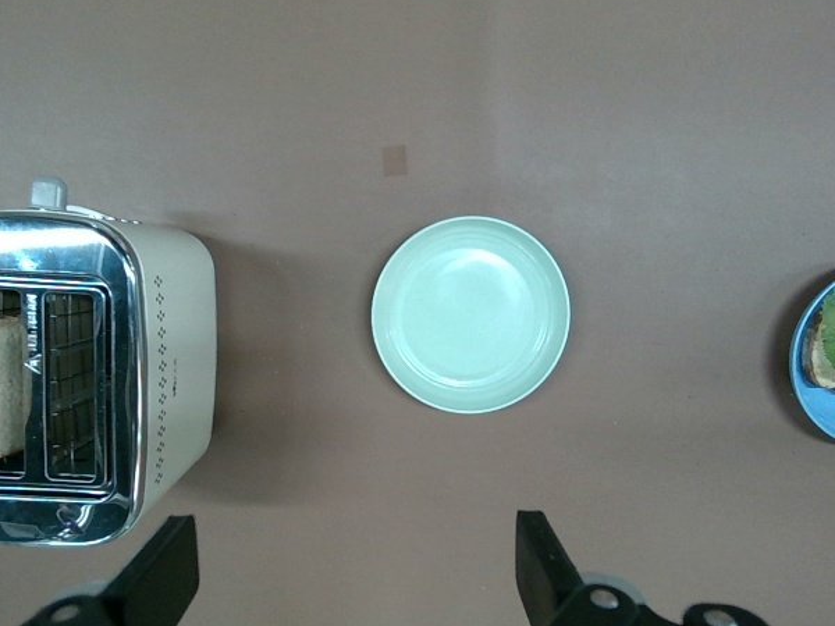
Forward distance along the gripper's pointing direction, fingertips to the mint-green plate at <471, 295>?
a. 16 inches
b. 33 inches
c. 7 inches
a. 16 inches
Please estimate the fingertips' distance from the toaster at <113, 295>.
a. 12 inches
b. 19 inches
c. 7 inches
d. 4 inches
a. 12 inches
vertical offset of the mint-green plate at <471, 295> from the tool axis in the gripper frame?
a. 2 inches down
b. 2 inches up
b. 2 inches up
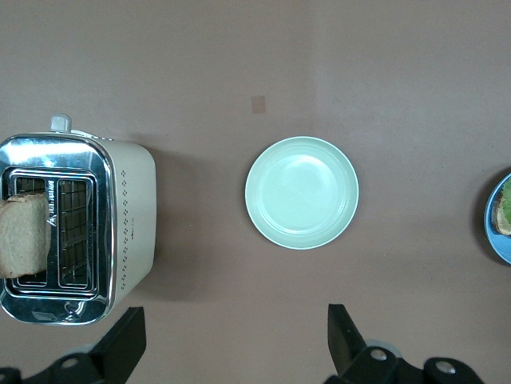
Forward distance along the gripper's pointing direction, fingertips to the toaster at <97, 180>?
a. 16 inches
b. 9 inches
b. 9 inches
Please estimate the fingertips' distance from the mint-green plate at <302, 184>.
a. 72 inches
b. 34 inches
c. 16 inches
c. 16 inches
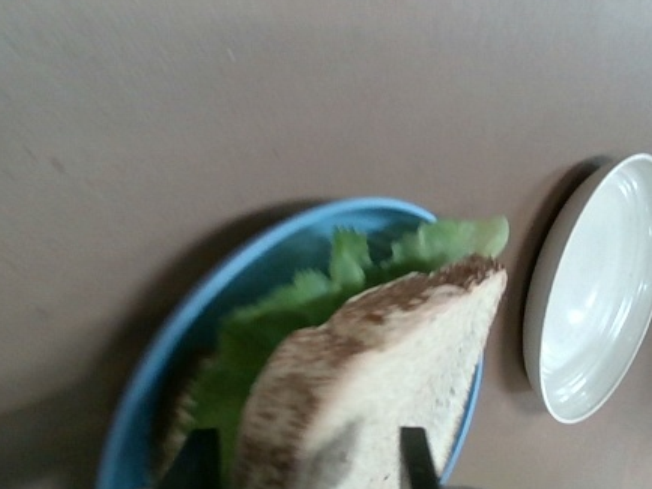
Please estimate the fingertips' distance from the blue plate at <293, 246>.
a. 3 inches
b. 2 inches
a. 3 inches
